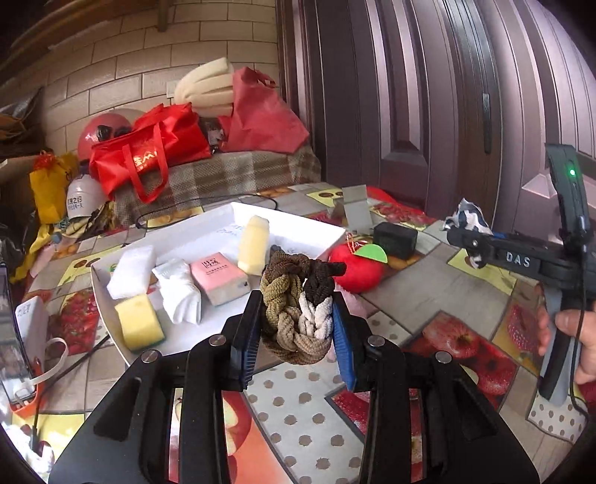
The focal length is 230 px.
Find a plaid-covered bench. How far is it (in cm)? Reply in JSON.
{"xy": [231, 175], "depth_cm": 70.7}
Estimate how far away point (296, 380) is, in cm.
16.1
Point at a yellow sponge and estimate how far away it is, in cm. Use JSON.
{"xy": [138, 322], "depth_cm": 17.1}
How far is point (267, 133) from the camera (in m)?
0.68
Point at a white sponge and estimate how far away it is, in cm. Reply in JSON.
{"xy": [132, 272], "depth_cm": 21.5}
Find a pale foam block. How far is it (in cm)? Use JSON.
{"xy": [253, 246], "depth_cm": 24.2}
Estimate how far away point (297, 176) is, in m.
0.77
